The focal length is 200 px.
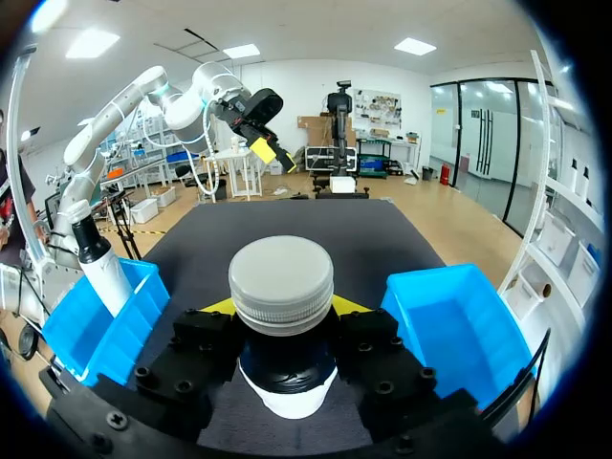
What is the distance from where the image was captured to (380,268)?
35.1cm

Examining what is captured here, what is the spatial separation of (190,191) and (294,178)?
1.897 m

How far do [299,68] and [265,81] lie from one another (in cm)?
77.1

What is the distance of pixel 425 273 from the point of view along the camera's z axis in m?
0.227

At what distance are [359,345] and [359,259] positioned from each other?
1.083ft

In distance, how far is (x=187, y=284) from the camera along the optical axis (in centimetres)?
32.4

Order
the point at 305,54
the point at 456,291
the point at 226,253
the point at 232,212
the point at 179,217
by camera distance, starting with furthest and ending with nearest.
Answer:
the point at 305,54 > the point at 179,217 > the point at 232,212 > the point at 226,253 > the point at 456,291

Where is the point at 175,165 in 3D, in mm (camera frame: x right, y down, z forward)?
(-2682, -1306, 3854)

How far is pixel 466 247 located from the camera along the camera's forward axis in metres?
1.547

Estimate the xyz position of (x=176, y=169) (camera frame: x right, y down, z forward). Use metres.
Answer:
(-1.546, -0.709, 2.255)

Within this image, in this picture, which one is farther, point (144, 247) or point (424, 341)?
point (144, 247)

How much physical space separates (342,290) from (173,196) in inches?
131.63

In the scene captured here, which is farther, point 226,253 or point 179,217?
point 179,217

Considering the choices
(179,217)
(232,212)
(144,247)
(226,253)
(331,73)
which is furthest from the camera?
(331,73)

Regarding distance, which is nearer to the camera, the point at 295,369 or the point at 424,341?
the point at 295,369

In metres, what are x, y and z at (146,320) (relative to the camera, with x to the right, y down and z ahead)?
(-0.217, 0.142, 0.212)

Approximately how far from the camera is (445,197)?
2.714 m

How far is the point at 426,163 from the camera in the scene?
404.8 cm

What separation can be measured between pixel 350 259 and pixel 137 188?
538.8 cm

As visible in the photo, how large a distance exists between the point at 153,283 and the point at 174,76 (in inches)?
187.64

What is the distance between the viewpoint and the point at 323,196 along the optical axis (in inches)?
95.93

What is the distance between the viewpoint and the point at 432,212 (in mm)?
2254

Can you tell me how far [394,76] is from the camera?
3.177 meters
